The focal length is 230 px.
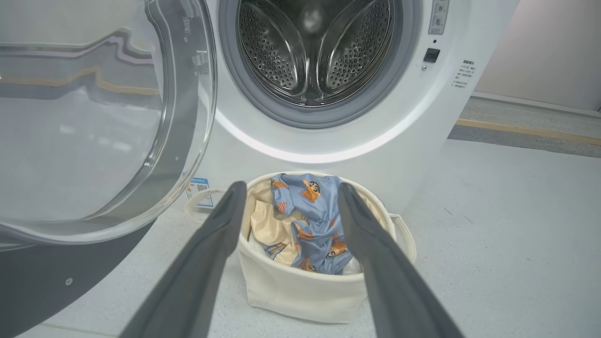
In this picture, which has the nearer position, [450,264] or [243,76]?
[243,76]

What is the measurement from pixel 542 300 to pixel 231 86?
3.039 feet

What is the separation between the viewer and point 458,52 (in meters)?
0.38

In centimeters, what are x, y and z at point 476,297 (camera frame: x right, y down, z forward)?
(44.0, 33.2, 55.6)

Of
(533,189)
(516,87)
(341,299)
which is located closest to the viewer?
(341,299)

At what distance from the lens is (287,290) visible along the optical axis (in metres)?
0.41

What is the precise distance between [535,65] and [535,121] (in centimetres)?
38.7

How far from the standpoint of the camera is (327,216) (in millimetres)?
437

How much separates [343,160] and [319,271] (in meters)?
0.24

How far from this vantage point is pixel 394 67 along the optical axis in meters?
0.41

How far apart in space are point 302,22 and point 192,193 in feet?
1.96

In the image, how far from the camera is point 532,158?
3.557ft

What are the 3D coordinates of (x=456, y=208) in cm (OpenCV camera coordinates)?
(54.3, 15.2, 78.9)

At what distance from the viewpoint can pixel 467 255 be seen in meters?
0.65

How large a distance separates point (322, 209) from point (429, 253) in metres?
0.41

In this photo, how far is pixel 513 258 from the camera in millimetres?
653

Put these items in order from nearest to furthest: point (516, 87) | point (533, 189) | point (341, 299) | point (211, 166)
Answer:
point (341, 299), point (211, 166), point (533, 189), point (516, 87)

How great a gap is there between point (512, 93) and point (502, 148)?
0.52m

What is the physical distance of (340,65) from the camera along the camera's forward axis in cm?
75.6

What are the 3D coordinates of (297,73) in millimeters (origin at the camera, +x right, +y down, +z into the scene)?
(-9, -310, 783)

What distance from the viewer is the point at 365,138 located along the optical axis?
1.692ft

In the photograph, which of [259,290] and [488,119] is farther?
[488,119]
